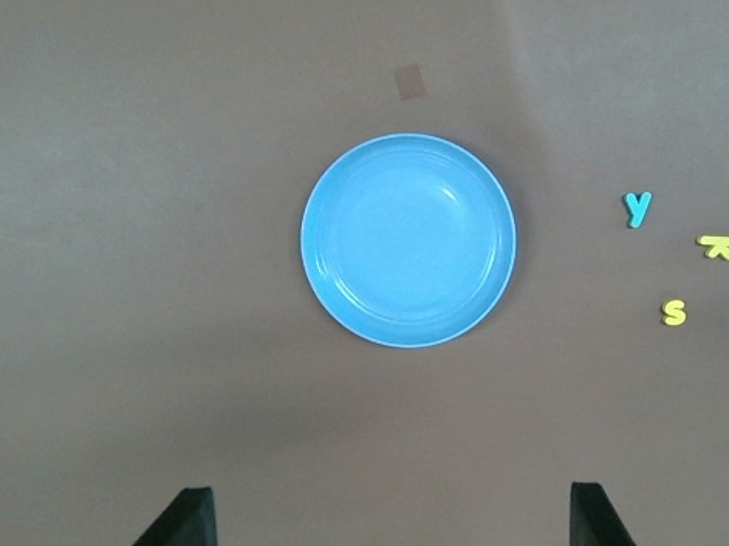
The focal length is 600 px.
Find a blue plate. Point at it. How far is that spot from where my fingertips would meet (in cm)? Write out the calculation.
Where the fingertips would meet: pixel (395, 496), depth ≈ 16.4 cm
Blue plate: pixel (409, 220), depth ≈ 56.8 cm
Forward = object depth - fingertip depth = 56.8 - 16.4 = 40.4 cm
Right of the fingertips ≈ -1.3 cm
Down from the fingertips ≈ -10.9 cm
Total distance = sqrt(forward^2 + right^2 + down^2) = sqrt(40.4^2 + (-1.3)^2 + (-10.9)^2) = 41.9 cm
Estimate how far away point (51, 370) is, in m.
0.597
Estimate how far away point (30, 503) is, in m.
0.617
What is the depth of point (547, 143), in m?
0.561
